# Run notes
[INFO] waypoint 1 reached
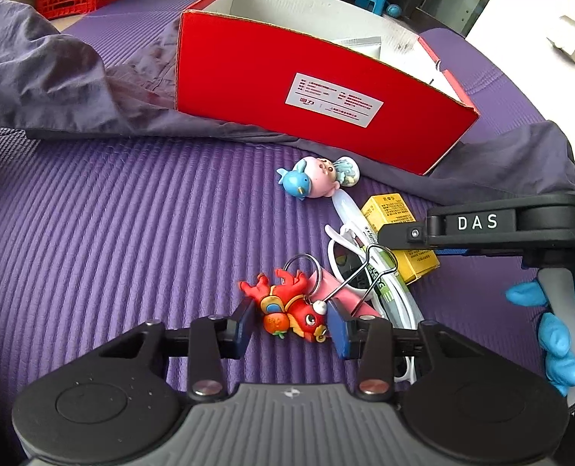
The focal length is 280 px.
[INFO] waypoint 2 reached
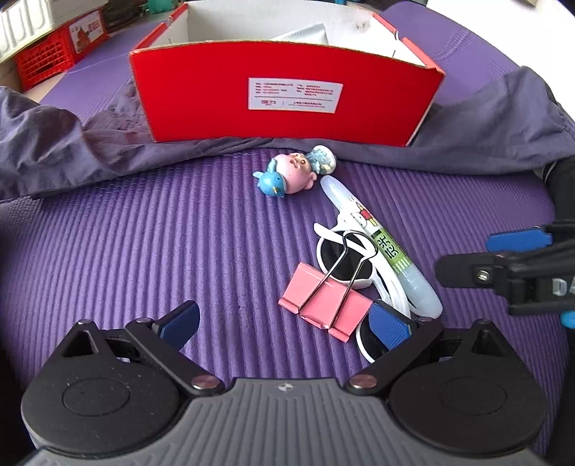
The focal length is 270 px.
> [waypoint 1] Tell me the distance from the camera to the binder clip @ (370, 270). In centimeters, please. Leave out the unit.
18.4
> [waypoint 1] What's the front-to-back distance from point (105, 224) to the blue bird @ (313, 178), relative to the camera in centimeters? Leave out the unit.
3.9
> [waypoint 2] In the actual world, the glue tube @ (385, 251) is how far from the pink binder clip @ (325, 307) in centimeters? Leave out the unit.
6.0
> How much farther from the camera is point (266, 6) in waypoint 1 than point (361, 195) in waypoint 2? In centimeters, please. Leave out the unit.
6.8
